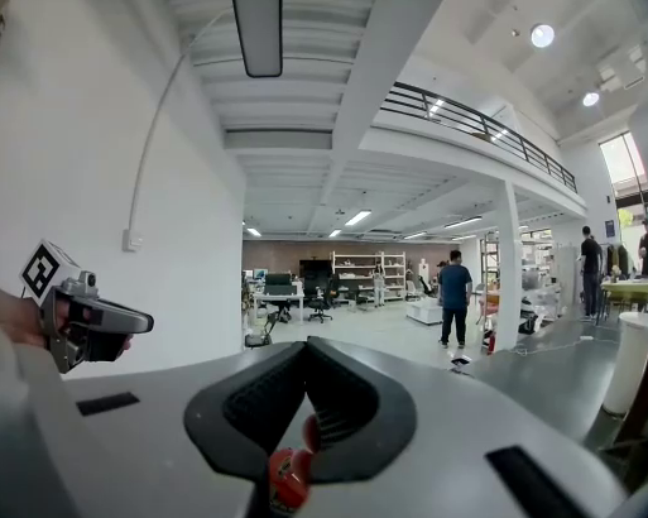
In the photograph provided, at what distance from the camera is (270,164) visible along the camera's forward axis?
2445mm

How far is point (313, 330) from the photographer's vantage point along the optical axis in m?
4.427

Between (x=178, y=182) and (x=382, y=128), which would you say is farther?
(x=382, y=128)

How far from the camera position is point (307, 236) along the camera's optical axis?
5313 millimetres

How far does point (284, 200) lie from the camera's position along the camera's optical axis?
3.690m

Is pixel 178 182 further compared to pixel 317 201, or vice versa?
pixel 317 201

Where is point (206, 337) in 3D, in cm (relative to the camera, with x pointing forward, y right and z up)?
(141.2, -99.8, -69.6)

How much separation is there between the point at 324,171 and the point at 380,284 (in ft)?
13.397

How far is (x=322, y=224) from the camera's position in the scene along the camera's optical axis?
16.389 feet

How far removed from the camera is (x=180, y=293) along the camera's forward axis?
1050mm

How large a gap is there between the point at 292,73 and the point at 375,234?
4.764m

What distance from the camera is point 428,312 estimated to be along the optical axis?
14.725 ft

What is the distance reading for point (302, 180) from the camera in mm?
2995

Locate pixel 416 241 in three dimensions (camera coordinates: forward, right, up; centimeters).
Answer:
(600.3, 305.7, 54.0)

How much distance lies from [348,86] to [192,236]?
1654 mm

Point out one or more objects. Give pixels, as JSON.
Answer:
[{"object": "red vacuum", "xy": [288, 475]}]

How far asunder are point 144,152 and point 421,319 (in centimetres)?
582.9

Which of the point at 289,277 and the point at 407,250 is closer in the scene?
the point at 289,277
